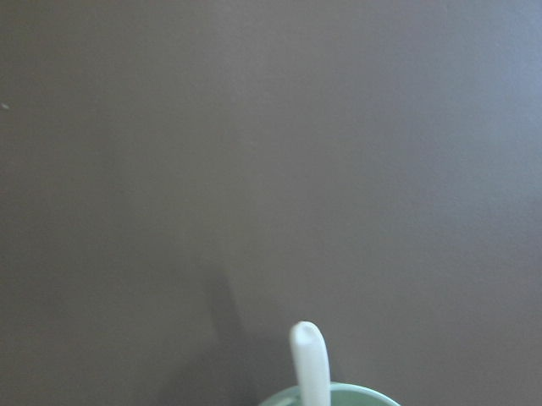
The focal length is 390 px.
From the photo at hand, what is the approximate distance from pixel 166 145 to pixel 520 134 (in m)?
0.300

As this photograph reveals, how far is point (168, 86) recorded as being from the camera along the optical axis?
0.268m

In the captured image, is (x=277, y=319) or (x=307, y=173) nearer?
(x=277, y=319)

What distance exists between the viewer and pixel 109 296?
239 mm

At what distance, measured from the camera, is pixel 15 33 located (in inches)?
9.81

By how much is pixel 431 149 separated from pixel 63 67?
274mm

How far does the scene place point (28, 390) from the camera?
0.219m

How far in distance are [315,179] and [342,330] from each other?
0.107 m

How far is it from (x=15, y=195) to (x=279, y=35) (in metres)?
0.209

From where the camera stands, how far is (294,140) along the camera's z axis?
11.27 inches

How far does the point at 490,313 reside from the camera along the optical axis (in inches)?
11.95

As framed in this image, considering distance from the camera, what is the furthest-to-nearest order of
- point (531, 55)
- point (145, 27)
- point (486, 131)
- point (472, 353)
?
point (531, 55) → point (486, 131) → point (472, 353) → point (145, 27)

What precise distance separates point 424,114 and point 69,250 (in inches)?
11.00

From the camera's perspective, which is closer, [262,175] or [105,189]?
[105,189]

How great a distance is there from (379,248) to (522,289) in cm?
12.9

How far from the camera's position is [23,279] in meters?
0.228

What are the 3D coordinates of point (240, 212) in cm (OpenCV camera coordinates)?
(-2.1, 0.5, 26.8)

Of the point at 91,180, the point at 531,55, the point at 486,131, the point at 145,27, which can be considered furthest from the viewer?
the point at 531,55

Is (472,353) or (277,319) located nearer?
(277,319)

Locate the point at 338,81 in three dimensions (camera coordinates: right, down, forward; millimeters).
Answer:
(51, -95, 303)

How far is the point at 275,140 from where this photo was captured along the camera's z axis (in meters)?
0.282

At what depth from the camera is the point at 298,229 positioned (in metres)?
0.276

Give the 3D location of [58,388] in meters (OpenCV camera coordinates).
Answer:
(-0.121, 0.105, 0.223)
